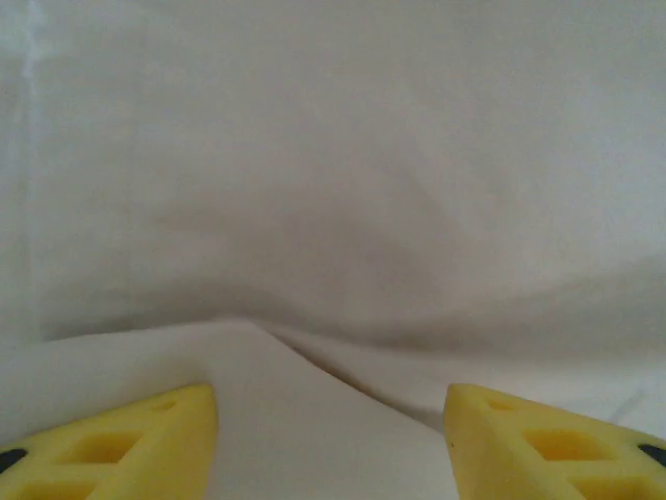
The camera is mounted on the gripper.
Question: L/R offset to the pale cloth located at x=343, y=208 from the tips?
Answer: 0.4 cm to the right or so.

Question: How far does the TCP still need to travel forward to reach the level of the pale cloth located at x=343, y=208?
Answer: The pale cloth located at x=343, y=208 is 3.6 cm ahead.

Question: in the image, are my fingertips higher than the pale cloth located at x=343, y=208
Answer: No.

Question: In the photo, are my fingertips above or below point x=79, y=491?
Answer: The fingertips appear above point x=79, y=491 in the photo.

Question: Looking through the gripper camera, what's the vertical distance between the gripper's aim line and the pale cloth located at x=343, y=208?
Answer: 3.4 cm up relative to the gripper axis.

